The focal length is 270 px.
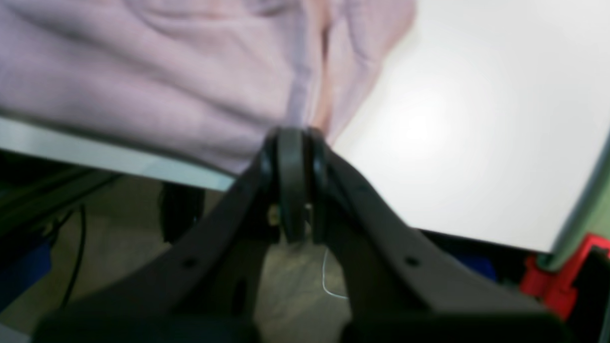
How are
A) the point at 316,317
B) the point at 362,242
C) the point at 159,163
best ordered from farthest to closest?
the point at 316,317 → the point at 159,163 → the point at 362,242

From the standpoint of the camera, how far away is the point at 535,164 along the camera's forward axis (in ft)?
0.46

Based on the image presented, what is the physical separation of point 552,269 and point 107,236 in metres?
1.09

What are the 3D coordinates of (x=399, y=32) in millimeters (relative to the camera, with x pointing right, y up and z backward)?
(40, 59, -116)

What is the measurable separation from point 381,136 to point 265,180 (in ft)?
0.21

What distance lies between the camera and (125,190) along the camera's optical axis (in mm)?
853

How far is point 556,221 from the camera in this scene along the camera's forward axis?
0.499 feet

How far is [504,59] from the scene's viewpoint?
0.403ft

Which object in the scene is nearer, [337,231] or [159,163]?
[337,231]

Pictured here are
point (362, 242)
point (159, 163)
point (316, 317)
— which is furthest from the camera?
point (316, 317)

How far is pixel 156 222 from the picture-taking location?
894 millimetres

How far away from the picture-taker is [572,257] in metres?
0.16

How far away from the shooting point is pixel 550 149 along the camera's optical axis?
0.14 m

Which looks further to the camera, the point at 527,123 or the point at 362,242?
the point at 527,123

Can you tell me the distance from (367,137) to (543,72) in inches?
3.42

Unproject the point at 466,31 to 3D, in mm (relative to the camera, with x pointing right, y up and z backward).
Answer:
(70, 61, -118)

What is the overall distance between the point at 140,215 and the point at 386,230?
0.99 m

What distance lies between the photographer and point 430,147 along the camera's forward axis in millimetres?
133

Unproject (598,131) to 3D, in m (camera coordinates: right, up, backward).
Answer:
(0.150, 0.020, -0.138)

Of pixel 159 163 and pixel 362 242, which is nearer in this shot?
pixel 362 242

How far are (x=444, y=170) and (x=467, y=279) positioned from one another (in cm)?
9.3

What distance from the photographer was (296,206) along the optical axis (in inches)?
3.64
